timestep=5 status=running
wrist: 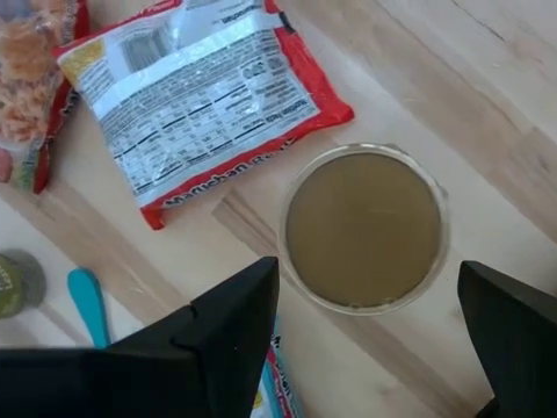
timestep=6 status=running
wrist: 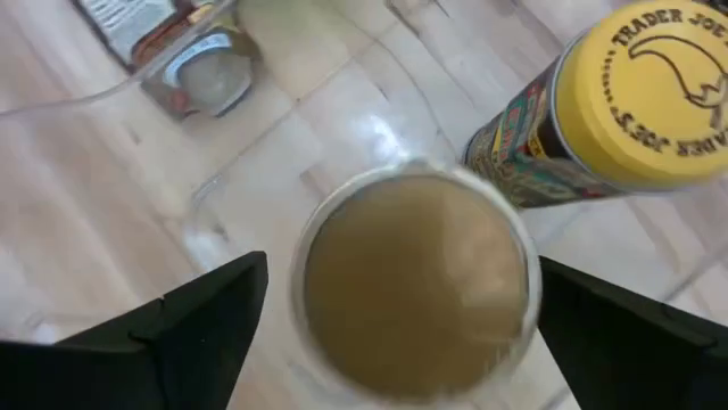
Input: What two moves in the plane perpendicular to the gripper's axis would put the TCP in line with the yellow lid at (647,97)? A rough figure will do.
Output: 6 centimeters right, 5 centimeters up.
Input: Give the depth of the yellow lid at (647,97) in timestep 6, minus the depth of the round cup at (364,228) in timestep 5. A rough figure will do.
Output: -4 centimeters.
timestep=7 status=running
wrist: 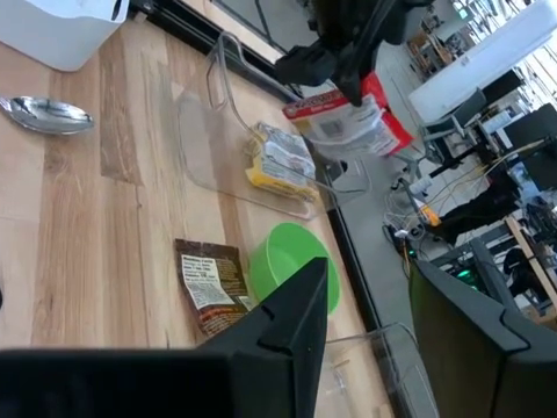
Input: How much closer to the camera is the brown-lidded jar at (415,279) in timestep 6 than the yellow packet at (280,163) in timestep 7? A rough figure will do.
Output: 36 centimeters.
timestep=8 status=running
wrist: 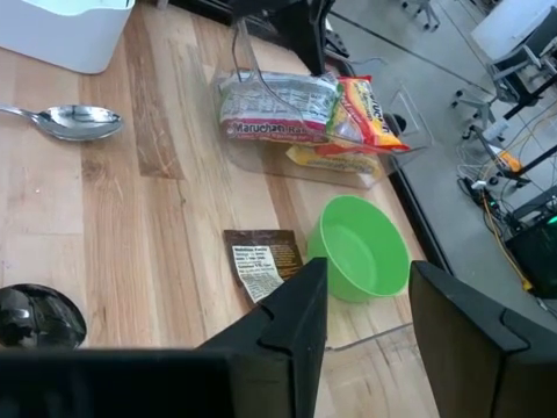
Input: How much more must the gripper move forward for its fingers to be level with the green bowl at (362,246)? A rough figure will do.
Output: Roughly 31 centimeters.
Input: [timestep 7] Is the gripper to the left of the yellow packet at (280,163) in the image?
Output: No.
